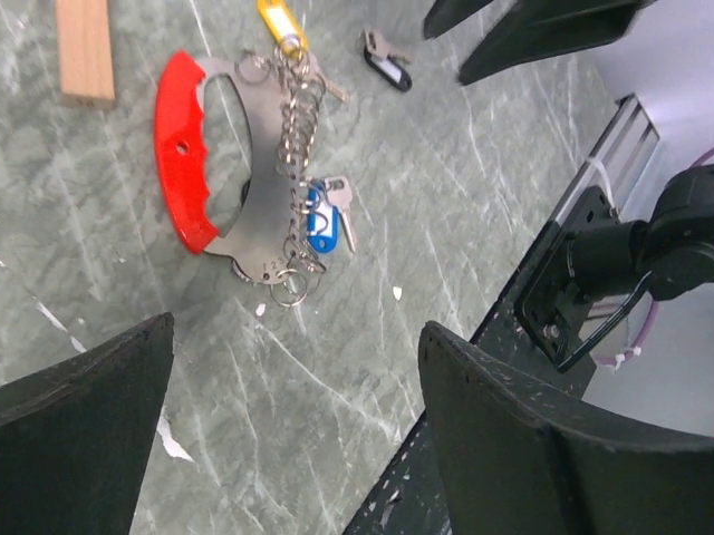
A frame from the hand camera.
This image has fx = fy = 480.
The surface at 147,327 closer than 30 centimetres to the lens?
yes
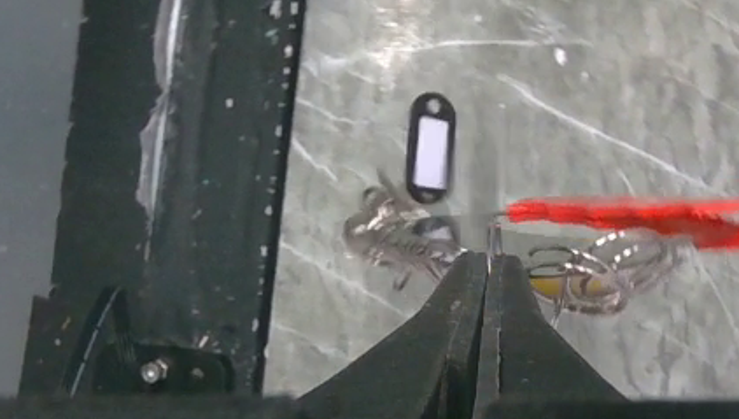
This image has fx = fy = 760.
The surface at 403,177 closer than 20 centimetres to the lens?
no
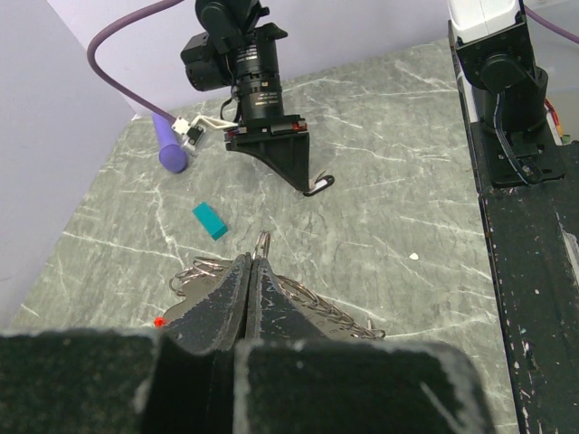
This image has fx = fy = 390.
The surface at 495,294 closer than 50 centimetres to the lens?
yes
